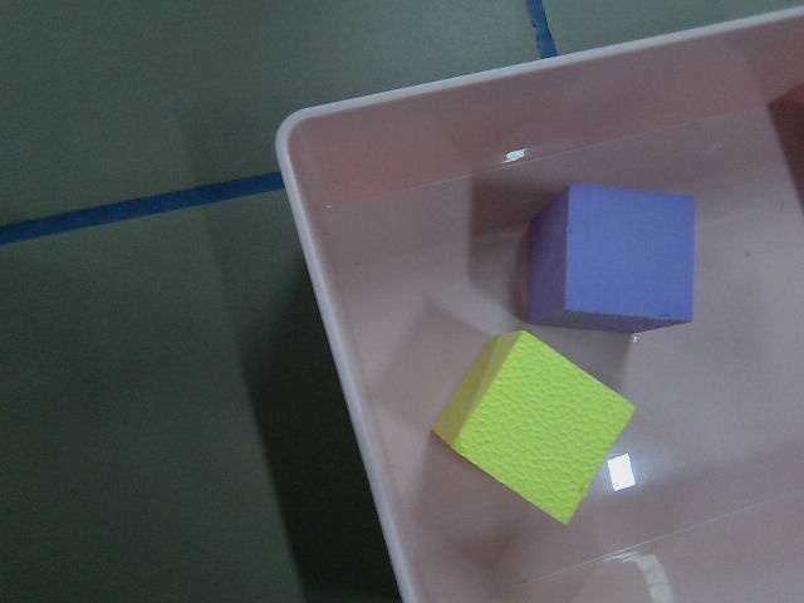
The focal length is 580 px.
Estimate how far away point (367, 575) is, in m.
0.300
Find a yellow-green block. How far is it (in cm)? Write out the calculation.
Location: (529, 415)
Edge pixels: (497, 479), (573, 364)
Size in pixels = √((573 - 497)² + (479 - 364)²) = 138 px
Real size ≈ 6.1 cm
Distance = focal length · real size / size in pixels = 580 · 6.1 / 138 = 25.6 cm
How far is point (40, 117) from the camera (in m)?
0.313
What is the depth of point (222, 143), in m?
0.320
